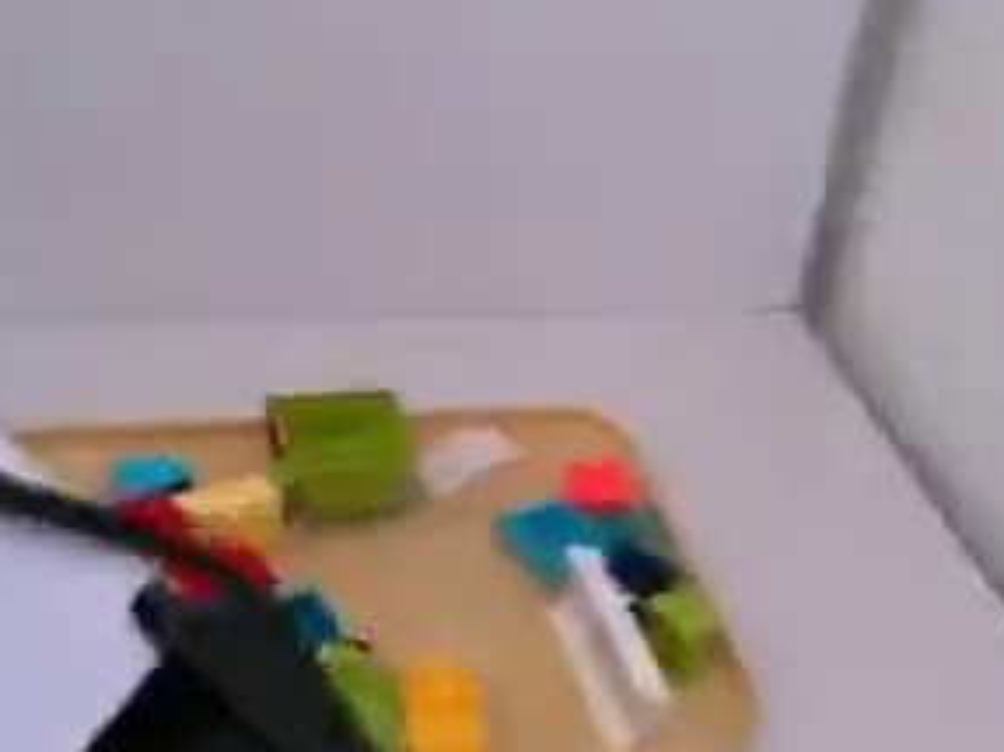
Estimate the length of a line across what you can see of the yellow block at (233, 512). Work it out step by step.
Actual span ~ 4.4 cm
Edges: (187, 512), (281, 512)
Span in pixels = 281 - 187 = 94 px
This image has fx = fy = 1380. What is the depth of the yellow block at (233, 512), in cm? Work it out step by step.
Depth = focal length * actual span / span in pixels = 1380 * 4.4 / 94 = 64.6 cm
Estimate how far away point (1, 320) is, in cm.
83.2
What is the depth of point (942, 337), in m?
0.85
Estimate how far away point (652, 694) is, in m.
0.59
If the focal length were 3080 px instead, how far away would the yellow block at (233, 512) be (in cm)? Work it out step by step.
Depth = focal length * actual span / span in pixels = 3080 * 4.4 / 94 = 144.2 cm
